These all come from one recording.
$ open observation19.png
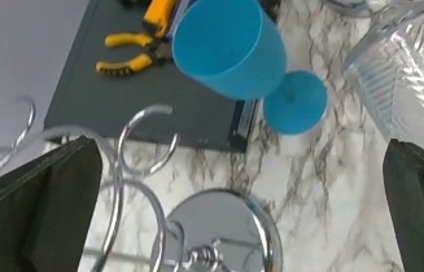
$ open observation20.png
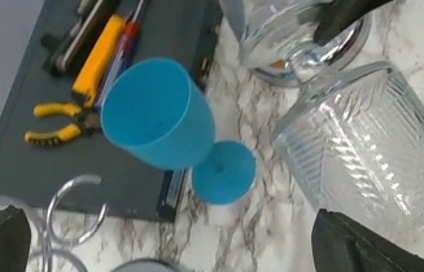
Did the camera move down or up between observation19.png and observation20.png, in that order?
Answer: Up
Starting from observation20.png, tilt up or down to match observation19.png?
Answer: Down
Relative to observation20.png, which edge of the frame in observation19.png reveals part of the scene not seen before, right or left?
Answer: Left
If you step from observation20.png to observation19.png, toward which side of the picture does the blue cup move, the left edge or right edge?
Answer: Right edge
